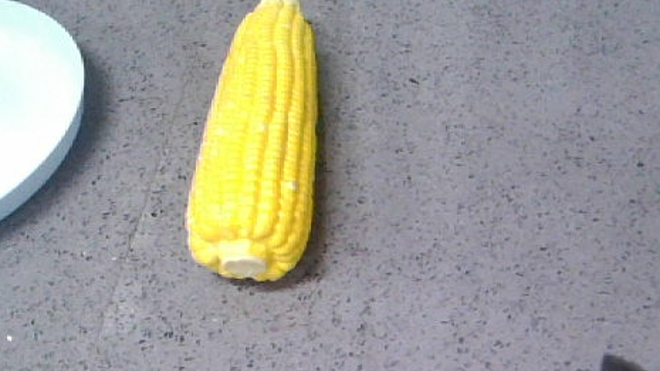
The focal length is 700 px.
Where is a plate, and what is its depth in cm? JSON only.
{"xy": [13, 61], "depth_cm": 38.8}
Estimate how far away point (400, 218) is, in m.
0.33
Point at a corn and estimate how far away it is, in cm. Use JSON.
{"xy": [250, 196], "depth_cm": 28.0}
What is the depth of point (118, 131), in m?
0.36
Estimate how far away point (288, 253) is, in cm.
28.6
